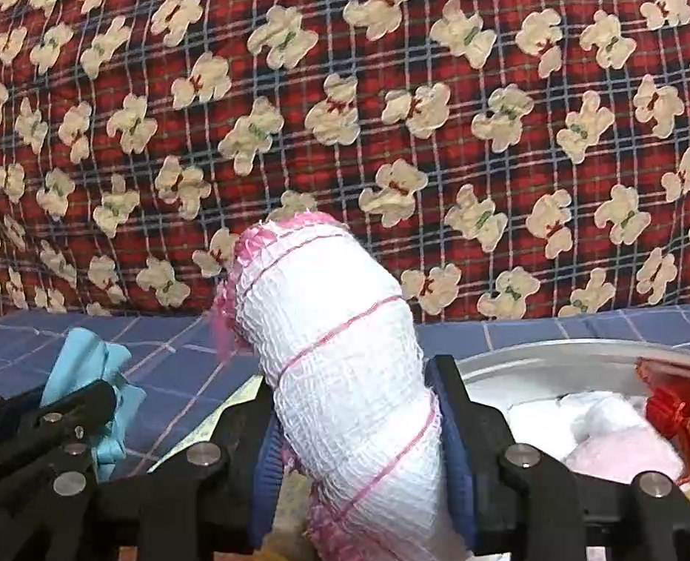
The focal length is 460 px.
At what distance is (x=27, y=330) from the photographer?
1.747 feet

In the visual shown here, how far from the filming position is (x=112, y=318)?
1.901 ft

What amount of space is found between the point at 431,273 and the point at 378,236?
3.02 inches

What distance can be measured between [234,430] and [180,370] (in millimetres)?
378

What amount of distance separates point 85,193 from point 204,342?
26.2 cm

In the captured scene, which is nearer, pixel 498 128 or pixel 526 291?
pixel 498 128

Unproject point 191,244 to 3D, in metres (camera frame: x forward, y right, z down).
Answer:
(0.532, -0.187, -0.041)

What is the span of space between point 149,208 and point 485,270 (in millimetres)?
413

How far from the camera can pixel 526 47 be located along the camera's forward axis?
425mm

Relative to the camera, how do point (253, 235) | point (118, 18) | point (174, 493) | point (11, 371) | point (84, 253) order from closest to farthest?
point (174, 493)
point (253, 235)
point (11, 371)
point (118, 18)
point (84, 253)

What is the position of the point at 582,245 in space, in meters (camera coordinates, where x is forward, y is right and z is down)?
(0.491, 0.284, -0.038)

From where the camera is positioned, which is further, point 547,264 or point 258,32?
point 547,264

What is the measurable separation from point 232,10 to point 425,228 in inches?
13.19

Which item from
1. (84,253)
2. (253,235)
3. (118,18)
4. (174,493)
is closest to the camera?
(174,493)

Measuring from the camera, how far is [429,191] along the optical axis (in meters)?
0.49

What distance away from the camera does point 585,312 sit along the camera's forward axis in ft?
1.69

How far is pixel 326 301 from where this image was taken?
3.77 inches

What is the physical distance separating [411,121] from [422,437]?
1.406 feet

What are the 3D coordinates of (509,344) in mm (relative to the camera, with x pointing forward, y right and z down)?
(456, 173, 70)

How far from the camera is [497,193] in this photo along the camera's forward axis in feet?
1.61

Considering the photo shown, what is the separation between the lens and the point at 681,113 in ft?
1.35

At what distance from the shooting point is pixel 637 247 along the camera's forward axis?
477 millimetres

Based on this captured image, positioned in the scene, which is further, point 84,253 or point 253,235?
point 84,253
